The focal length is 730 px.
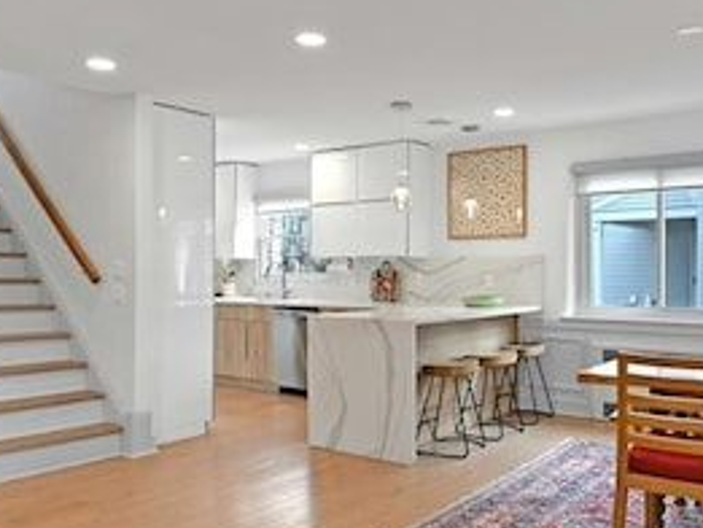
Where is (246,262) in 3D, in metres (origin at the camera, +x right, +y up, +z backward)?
(-1.22, 0.01, -9.07)

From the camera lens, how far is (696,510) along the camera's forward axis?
3605 mm

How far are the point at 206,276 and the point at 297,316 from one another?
1.93 m

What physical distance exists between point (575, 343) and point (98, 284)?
3.82m

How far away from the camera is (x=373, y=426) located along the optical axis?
4986 millimetres

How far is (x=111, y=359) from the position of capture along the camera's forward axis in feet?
17.8

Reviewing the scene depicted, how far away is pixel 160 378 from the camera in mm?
5404

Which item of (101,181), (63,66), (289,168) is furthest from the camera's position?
(289,168)

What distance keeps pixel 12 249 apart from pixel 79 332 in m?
1.15

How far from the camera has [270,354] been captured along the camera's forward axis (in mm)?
7786

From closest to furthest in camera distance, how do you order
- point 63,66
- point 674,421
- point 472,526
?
point 674,421 < point 472,526 < point 63,66

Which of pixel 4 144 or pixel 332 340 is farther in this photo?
pixel 4 144

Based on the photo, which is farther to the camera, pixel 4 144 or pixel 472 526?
pixel 4 144

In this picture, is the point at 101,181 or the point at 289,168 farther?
the point at 289,168

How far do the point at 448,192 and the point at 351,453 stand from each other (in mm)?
2984

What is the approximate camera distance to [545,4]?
326 centimetres

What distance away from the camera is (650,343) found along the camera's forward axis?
5.62 meters

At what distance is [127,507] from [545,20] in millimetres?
3321

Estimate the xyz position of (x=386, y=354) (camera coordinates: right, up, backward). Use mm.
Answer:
(258, -615, -4938)

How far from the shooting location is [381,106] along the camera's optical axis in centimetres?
548

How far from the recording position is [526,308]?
247 inches

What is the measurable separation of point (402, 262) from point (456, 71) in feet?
10.3

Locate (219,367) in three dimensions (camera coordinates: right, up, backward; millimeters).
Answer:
(-1420, -1161, -8319)
